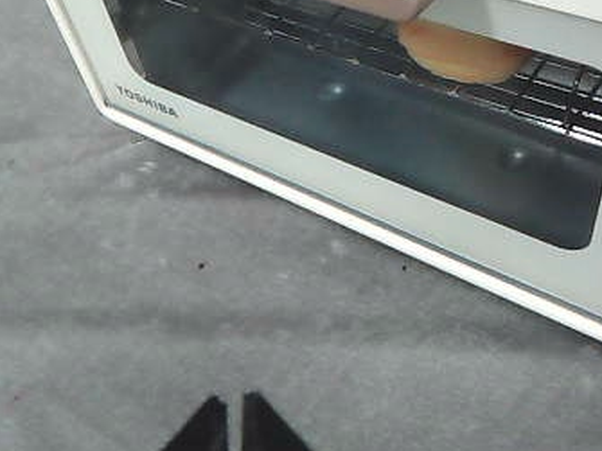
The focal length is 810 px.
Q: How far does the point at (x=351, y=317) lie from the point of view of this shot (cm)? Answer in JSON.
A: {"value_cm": 37.2}
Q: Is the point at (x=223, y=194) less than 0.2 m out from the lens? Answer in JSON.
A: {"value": false}
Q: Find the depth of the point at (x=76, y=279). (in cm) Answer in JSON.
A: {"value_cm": 40.3}
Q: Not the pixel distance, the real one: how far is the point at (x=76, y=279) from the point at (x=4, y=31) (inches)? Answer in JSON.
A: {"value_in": 8.9}
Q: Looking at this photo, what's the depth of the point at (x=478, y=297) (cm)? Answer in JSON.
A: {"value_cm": 37.0}
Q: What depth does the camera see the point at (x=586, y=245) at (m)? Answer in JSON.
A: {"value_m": 0.293}
